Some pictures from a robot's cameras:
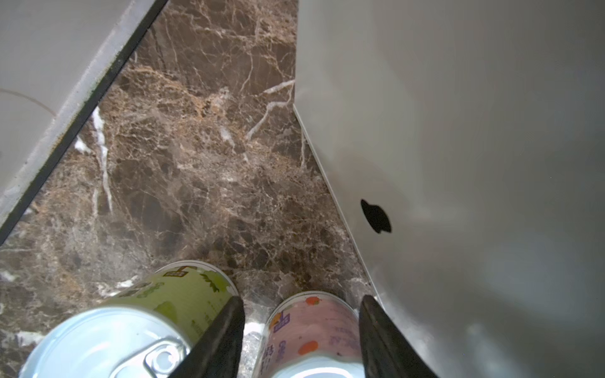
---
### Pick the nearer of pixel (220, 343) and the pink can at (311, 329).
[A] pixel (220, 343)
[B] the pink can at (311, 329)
A

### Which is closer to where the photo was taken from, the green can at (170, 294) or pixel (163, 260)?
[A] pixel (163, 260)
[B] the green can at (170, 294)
B

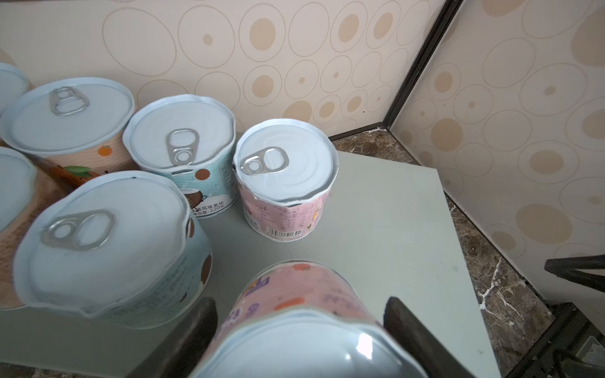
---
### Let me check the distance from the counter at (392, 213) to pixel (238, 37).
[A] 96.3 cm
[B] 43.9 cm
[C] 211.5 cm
B

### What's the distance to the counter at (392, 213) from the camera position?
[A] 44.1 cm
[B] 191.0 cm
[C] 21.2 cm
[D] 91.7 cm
C

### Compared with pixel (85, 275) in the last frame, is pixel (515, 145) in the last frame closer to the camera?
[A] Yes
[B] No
B

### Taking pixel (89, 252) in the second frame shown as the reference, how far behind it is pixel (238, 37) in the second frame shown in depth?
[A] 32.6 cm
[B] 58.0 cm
A

